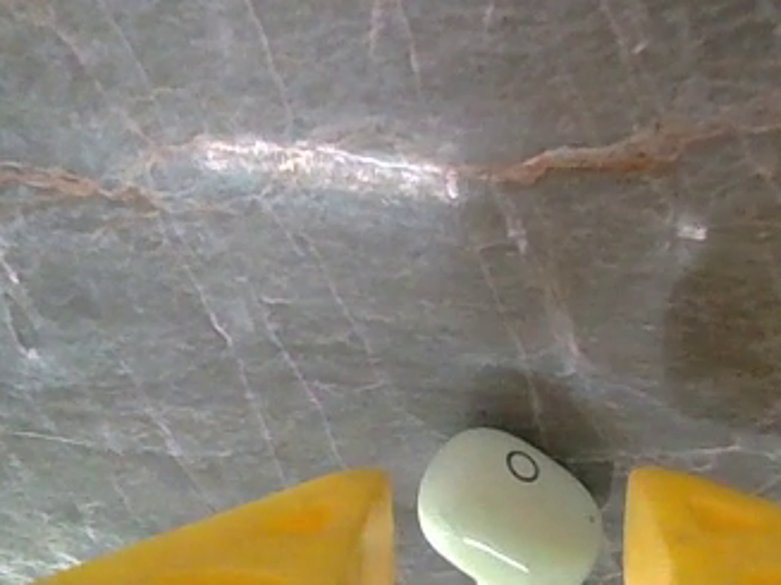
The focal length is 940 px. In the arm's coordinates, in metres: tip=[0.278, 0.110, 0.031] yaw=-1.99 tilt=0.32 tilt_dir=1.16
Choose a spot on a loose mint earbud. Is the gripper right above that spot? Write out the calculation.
Loose mint earbud: at (509, 528)
Where the gripper would land: (540, 441)
Gap right in the picture: about -0.001 m
Gap up in the picture: about -0.007 m
Picture right, in the arm's axes = (cos(yaw), sin(yaw)) = (cos(-1.99), sin(-1.99)) = (-0.407, -0.913)
Picture up, in the arm's axes = (-sin(yaw), cos(yaw)) = (0.913, -0.407)
Move = gap right * picture right + gap up * picture up = -0.001 * (-0.407, -0.913) + (-0.007) * (0.913, -0.407) = (-0.006, 0.004) m
Target = tip + move = (0.278, 0.110) + (-0.006, 0.004) = (0.272, 0.114) m
Distance to move = sqrt((-0.006)^2 + 0.004^2) = 0.007 m
Lined up (within 0.02 m)? 0.007 < 0.02, so yes
